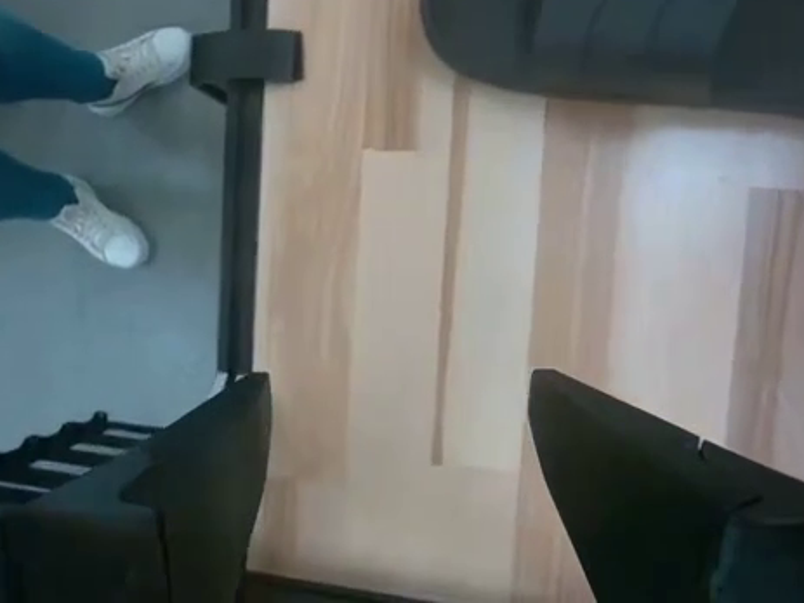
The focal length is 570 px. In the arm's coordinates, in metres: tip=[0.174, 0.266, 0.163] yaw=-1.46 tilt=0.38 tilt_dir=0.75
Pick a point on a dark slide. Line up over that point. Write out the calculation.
Dark slide: at (777, 46)
Where the gripper would land: (456, 310)
Gap right in the image ≈ 0.127 m
Gap up in the image ≈ 0.111 m
Image right, in the arm's axes = (cos(yaw), sin(yaw)) = (cos(-1.46), sin(-1.46)) = (0.111, -0.994)
Image up, in the arm's axes = (-sin(yaw), cos(yaw)) = (0.994, 0.111)
Move = gap right × image right + gap up × image up = 0.127 × (0.111, -0.994) + 0.111 × (0.994, 0.111) = (0.124, -0.114) m
Goal = tip + move = (0.174, 0.266) + (0.124, -0.114) = (0.298, 0.152) m
Length of the move = √(0.124² + (-0.114)²) = 0.168 m
Lined up to begin with (within 0.02 m)? 0.168 ≥ 0.02, so no
